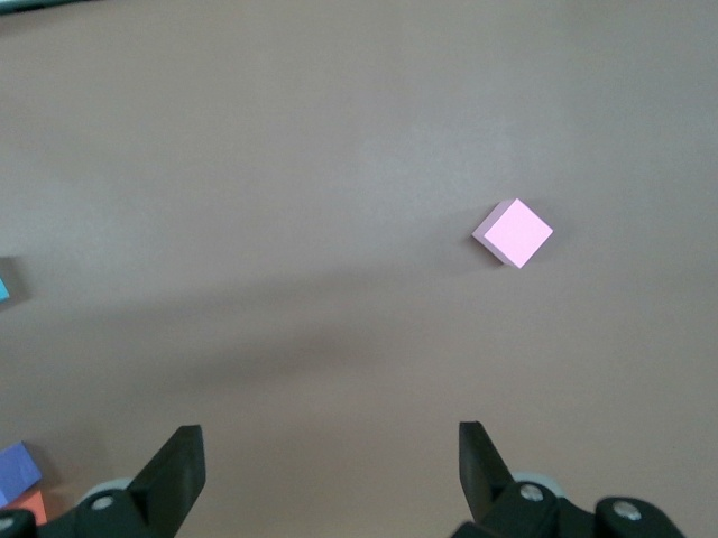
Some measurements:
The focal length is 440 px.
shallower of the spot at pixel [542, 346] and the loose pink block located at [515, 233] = the loose pink block located at [515, 233]
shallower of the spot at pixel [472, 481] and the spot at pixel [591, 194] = the spot at pixel [472, 481]
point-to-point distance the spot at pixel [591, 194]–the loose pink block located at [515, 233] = 14.1 cm
